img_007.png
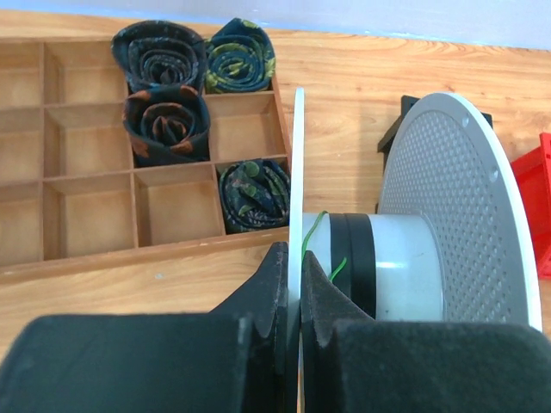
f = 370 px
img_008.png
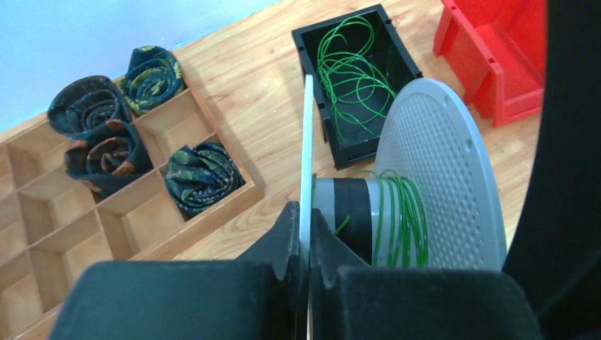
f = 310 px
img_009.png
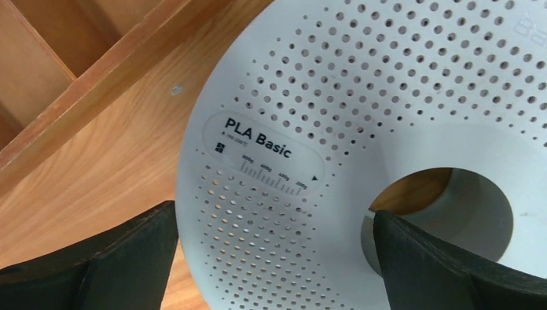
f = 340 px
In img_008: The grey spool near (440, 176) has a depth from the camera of 141 millimeters.
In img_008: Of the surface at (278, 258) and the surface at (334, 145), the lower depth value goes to the surface at (278, 258).
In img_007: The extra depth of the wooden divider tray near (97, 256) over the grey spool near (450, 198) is 223 millimeters.
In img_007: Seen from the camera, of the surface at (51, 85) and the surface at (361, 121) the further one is the surface at (361, 121).
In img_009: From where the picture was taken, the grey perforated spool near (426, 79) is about 106 millimeters away.
